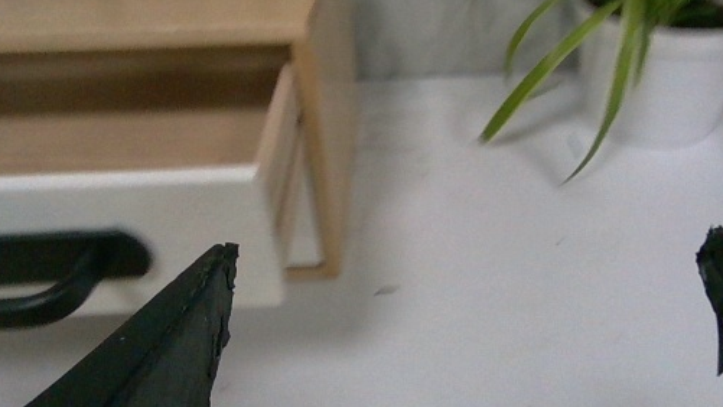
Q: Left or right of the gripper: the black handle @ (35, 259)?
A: Left.
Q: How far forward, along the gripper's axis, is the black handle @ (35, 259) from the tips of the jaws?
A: About 4 in.
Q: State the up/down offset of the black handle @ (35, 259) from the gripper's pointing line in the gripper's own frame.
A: 4 in down.
